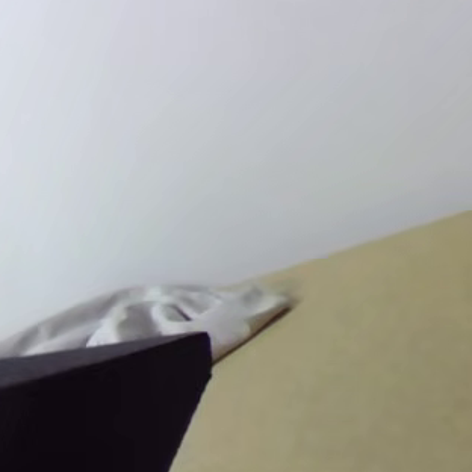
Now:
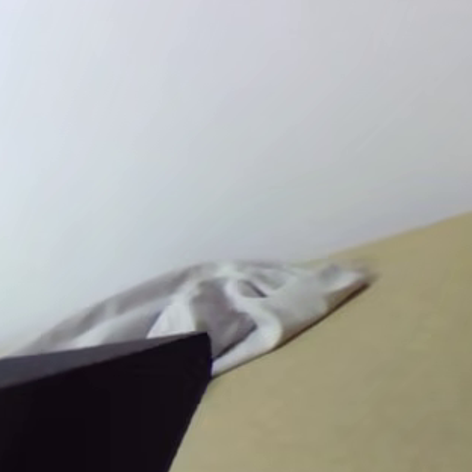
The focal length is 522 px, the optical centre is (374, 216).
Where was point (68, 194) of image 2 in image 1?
[0, 217]
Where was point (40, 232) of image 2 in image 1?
out of view
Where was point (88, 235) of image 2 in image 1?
[19, 258]
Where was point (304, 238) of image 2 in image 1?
[230, 261]
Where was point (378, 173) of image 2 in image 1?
[303, 195]
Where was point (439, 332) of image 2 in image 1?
[360, 353]
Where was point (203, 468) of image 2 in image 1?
out of view
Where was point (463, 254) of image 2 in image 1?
[386, 276]
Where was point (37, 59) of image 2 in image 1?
out of view
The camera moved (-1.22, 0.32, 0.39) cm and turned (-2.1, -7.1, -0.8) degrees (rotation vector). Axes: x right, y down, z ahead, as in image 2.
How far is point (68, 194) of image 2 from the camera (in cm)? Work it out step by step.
Match in image 1: (0, 217)
Lens distortion: too large to triangulate
Depth by eye ≈ 57.2 cm
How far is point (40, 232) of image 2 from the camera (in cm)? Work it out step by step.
Match in image 1: out of view, so can't triangulate
Depth by eye ≈ 58.6 cm
